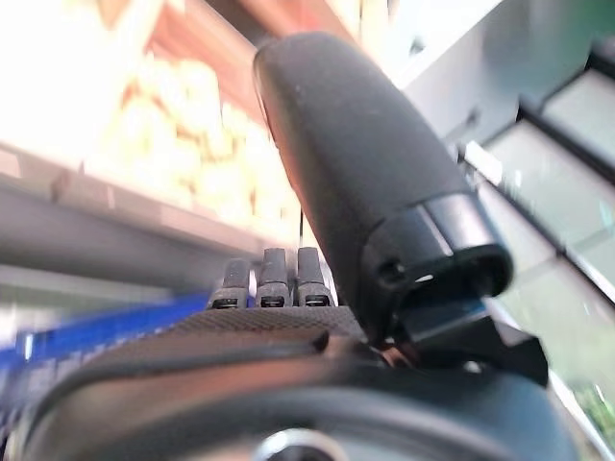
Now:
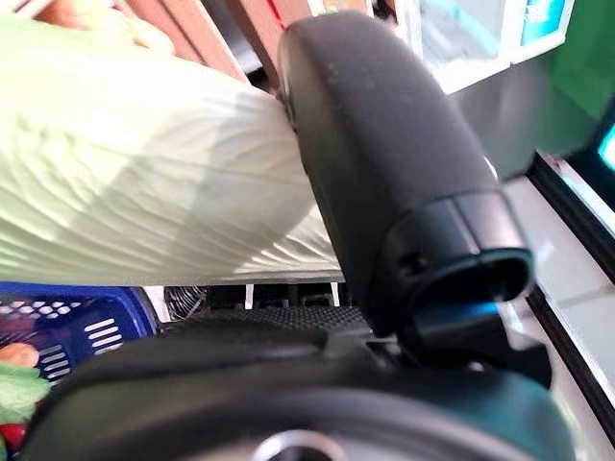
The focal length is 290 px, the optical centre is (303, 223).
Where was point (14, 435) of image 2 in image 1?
hidden
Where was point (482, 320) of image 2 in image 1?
on the gripper
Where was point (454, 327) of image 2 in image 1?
on the gripper
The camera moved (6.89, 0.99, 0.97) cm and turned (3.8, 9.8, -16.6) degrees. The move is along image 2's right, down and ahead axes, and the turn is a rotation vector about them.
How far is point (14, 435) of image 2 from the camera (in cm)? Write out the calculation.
Same point in image 1: hidden, so can't triangulate
Estimated depth ≈ 42.7 cm
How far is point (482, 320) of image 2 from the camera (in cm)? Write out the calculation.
Same point in image 1: it moves with the camera, so can't triangulate
Estimated depth ≈ 5.2 cm
